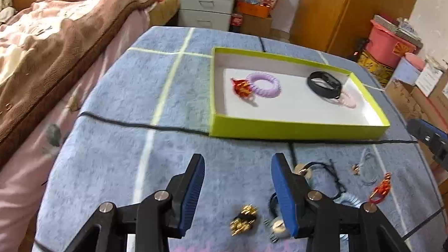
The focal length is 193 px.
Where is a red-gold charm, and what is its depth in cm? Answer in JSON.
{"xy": [241, 88], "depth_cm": 25.2}
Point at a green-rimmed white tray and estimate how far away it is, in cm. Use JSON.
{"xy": [289, 129], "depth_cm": 20.2}
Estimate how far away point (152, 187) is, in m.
0.149
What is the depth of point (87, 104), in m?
0.188
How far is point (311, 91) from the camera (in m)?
0.305
